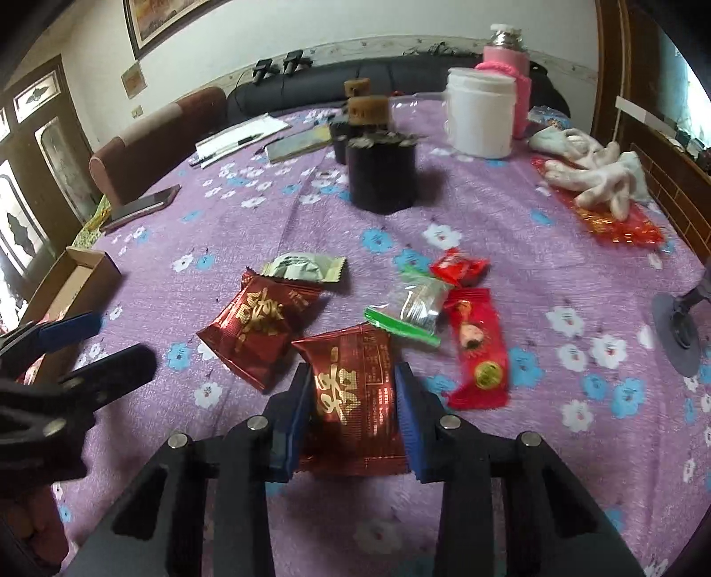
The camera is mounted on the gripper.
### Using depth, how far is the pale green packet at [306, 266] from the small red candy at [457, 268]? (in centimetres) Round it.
9 cm.

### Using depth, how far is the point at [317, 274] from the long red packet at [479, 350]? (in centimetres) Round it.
10 cm.

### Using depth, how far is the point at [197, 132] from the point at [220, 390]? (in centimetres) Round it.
169 cm.

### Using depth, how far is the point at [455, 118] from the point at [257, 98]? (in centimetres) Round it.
138 cm.

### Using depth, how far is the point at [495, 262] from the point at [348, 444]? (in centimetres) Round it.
14 cm.

